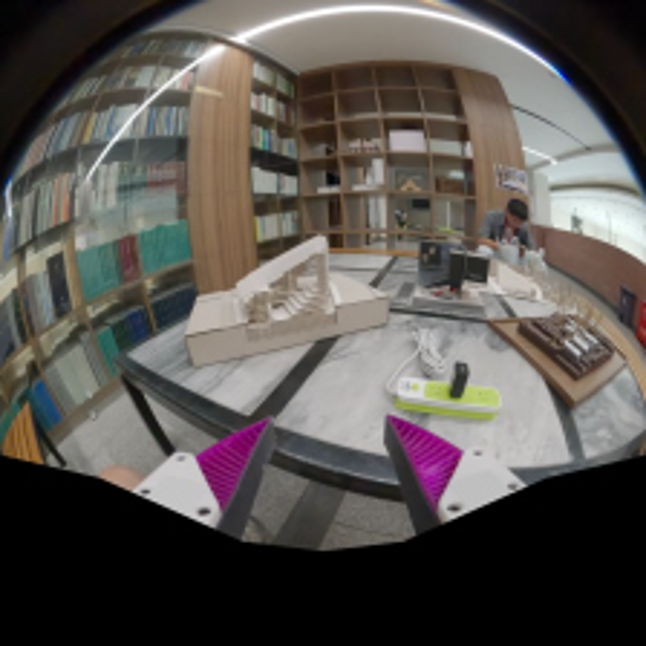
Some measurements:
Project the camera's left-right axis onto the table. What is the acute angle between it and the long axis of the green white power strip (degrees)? 22
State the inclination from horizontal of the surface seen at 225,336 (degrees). 84
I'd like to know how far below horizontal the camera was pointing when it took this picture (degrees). 24
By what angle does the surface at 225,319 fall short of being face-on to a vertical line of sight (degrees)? 1
